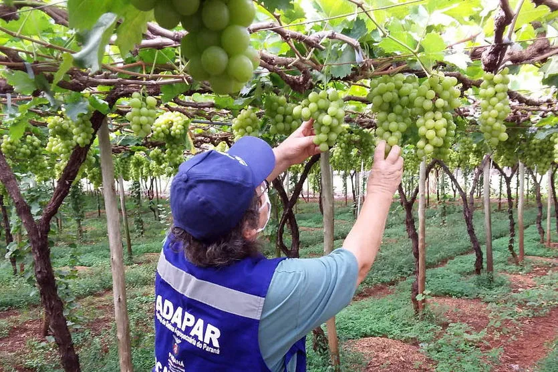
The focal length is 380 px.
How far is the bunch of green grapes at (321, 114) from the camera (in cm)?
159.8
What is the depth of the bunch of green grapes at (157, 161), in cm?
485.5
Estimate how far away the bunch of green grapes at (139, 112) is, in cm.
255.1
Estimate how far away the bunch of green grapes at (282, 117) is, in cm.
219.3
